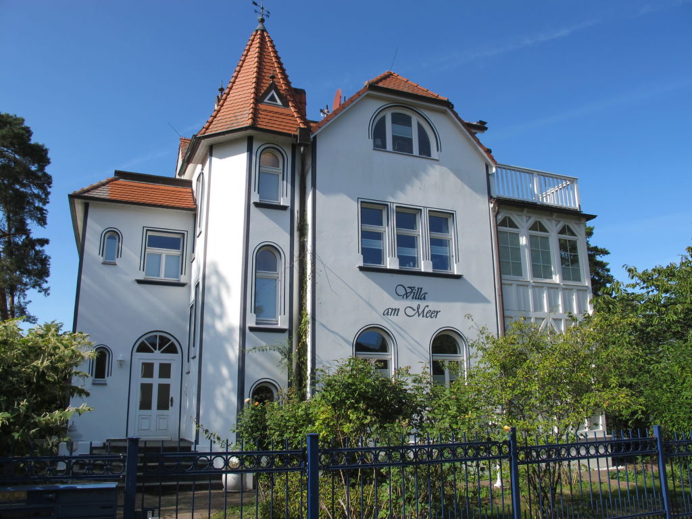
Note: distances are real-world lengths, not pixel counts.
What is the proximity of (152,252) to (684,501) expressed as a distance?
13728 millimetres

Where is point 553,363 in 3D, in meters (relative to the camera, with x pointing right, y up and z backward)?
(3.27, -1.63, -8.99)

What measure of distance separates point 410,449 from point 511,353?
14.2 feet

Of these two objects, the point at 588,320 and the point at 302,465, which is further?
the point at 588,320

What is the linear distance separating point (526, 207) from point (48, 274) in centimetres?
2160

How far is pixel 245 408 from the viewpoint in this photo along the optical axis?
11023mm

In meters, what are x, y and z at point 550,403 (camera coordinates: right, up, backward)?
(3.27, -2.30, -9.15)

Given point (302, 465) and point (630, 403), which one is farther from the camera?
point (630, 403)

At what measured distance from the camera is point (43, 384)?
24.3ft

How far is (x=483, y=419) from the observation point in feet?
29.3

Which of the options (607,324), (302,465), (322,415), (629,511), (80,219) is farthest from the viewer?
(80,219)

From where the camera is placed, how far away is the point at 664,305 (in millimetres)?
14391

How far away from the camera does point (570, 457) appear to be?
22.2 feet

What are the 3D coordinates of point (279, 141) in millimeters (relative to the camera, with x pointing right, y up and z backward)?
(-1687, 2988, -14469)

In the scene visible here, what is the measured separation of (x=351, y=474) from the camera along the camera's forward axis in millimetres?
8734

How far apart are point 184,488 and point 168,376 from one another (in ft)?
14.7

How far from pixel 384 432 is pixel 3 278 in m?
21.5

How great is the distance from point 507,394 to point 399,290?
18.2 feet

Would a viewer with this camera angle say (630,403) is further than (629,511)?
Yes

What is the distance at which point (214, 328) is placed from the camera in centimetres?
1335

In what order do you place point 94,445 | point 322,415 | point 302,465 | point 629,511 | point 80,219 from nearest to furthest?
point 302,465
point 629,511
point 322,415
point 94,445
point 80,219

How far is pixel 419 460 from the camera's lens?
6.09m

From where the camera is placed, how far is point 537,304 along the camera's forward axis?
1655 cm
